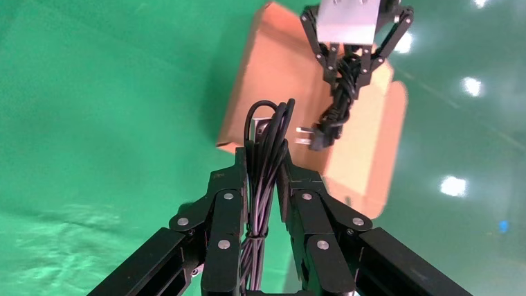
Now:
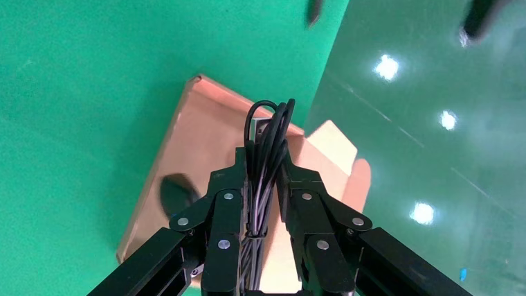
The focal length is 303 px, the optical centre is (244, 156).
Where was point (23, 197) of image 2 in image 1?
[147, 101]
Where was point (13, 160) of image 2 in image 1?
[138, 74]
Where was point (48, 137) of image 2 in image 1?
[158, 58]
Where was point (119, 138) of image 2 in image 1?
[205, 59]
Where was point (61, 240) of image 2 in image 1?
[174, 134]
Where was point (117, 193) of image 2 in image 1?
[208, 101]
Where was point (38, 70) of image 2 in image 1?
[147, 9]
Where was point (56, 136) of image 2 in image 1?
[163, 58]
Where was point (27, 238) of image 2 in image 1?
[152, 132]
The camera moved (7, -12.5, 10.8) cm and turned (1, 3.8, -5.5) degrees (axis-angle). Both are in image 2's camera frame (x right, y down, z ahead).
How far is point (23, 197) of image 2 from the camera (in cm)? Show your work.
Match in image 1: (147, 101)
Lens distortion: small
Without the rotation = (147, 101) rotated by (-1, -3.8, 5.5) degrees = (130, 95)
Shift in x = 130 - 23 = 107 px
Pixels from centre = 130 - 244 = -114 px
Depth = (focal length * move right - pixels from centre * move ahead) / shift = (303 * 7 - (-114) * 10.8) / 107 = (2121 - (-1231.2)) / 107 = 3352.2 / 107 = 31.3 cm
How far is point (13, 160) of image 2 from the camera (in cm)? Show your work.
Match in image 1: (138, 74)
Lens distortion: small
Without the rotation = (138, 74) rotated by (-1, -3.8, 5.5) degrees = (124, 67)
Shift in x = 124 - 13 = 111 px
Pixels from centre = 124 - 244 = -120 px
Depth = (focal length * move right - pixels from centre * move ahead) / shift = (303 * 7 - (-120) * 10.8) / 111 = (2121 - (-1296)) / 111 = 3417 / 111 = 30.8 cm
